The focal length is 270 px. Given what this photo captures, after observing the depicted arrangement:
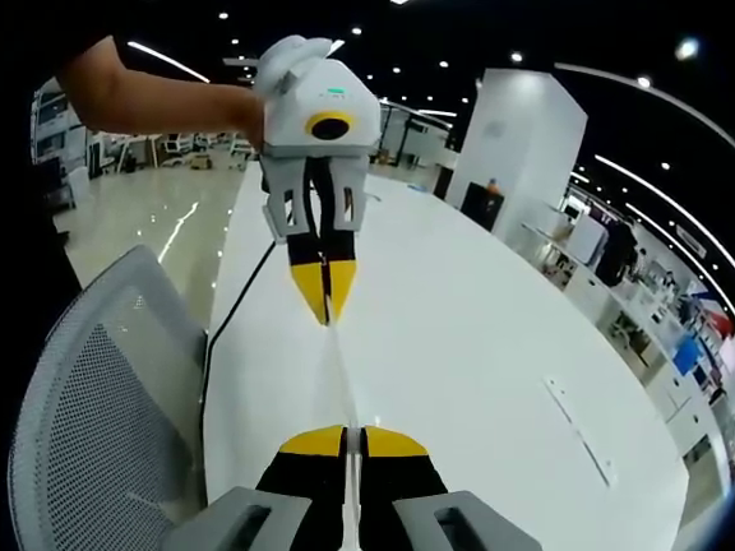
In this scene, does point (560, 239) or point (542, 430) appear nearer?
point (542, 430)

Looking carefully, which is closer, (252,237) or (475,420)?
(475,420)

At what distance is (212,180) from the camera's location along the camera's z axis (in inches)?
150.04

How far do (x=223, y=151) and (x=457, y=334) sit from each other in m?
5.490

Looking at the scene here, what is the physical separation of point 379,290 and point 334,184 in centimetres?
37.3

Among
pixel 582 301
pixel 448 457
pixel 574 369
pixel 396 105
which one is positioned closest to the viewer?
pixel 448 457

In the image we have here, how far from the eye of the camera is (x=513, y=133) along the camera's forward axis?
2.264 m

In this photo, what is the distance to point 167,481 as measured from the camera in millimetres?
146

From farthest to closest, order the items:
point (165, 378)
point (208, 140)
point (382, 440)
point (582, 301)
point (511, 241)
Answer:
1. point (208, 140)
2. point (511, 241)
3. point (582, 301)
4. point (165, 378)
5. point (382, 440)

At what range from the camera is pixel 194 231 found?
7.754 feet

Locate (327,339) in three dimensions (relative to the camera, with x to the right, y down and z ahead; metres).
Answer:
(-0.060, 0.096, 0.393)

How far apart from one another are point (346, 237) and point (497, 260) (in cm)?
89.3

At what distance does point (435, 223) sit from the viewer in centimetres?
111.3

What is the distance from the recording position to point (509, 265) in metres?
0.945

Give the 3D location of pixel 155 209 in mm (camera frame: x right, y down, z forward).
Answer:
(-2635, -903, 2559)

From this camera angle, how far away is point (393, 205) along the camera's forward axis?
116.5 centimetres

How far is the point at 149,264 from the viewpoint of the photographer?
0.249 m

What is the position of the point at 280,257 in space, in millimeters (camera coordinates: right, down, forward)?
(-188, -42, 562)

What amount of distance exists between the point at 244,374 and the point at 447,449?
0.276m

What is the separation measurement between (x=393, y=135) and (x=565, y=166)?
14.018ft

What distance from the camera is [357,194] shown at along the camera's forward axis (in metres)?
0.201

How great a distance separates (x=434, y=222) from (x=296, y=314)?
0.854m

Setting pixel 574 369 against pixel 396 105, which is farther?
pixel 396 105
